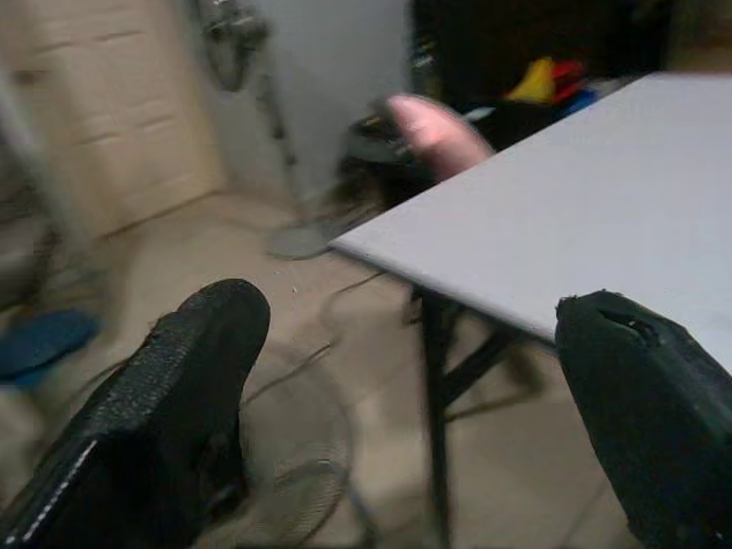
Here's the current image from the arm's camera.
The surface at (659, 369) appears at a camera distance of 7 centimeters.
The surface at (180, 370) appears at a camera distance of 7 centimeters.
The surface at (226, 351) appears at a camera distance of 8 centimeters.
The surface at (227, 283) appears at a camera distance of 9 centimeters.
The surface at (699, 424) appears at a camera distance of 6 centimeters.
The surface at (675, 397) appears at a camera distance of 7 centimeters.
